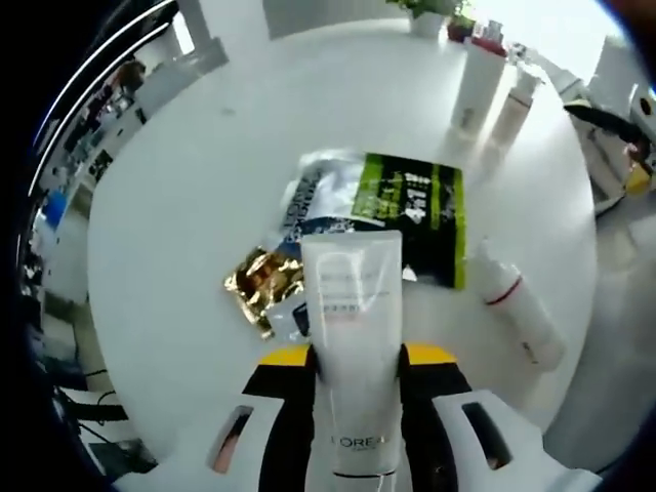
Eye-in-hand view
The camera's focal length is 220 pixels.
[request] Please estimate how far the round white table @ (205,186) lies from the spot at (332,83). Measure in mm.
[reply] 253
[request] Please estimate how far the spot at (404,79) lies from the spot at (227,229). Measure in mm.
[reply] 357
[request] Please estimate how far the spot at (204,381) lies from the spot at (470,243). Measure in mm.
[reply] 250
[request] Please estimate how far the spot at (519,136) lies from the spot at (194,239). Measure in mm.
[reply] 442
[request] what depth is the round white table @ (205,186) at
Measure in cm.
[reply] 20.5
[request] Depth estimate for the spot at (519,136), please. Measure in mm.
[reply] 215
